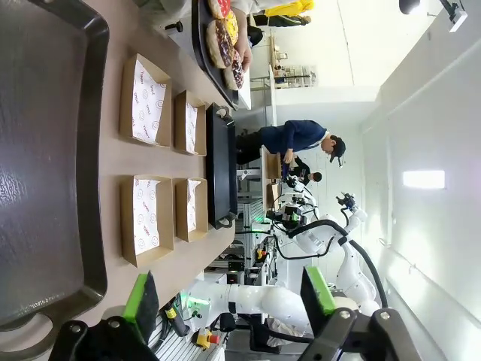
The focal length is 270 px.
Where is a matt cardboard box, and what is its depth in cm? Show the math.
Position in the image: (146, 195)
Opposite edges: (146, 175), (148, 263)
Size in the image = √((148 − 146)² + (263 − 175)²) = 88 px
Physical size ≈ 16.1 cm
Depth = focal length × physical size ÷ size in the image = 270 × 16.1 ÷ 88 = 49.4 cm
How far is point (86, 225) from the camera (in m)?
0.313
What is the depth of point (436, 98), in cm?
228.7
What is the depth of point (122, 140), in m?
0.420
